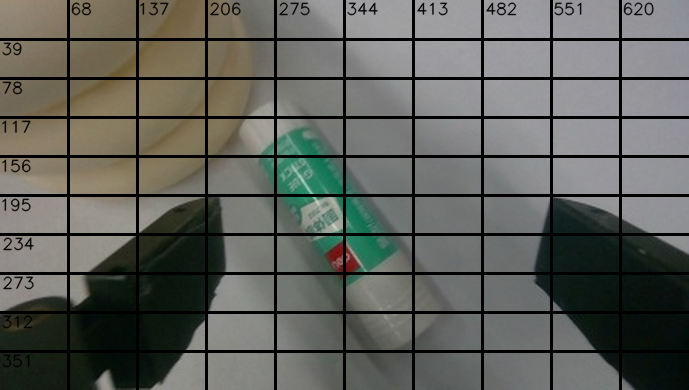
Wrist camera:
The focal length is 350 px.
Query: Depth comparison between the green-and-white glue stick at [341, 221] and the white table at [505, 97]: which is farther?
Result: The white table.
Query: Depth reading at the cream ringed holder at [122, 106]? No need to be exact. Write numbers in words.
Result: Nine centimetres.
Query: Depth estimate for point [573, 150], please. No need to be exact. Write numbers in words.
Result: Sixteen centimetres.
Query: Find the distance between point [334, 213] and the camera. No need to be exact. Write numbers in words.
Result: Twelve centimetres.
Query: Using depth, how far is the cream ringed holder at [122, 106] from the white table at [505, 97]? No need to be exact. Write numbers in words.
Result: Fifteen centimetres.
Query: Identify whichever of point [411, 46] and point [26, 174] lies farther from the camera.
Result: Point [411, 46].
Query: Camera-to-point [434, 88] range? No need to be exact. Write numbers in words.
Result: Sixteen centimetres.
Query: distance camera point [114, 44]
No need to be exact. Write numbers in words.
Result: Seven centimetres.
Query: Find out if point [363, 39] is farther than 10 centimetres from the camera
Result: Yes.
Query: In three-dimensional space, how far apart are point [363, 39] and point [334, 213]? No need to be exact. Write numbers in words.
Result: Nine centimetres.
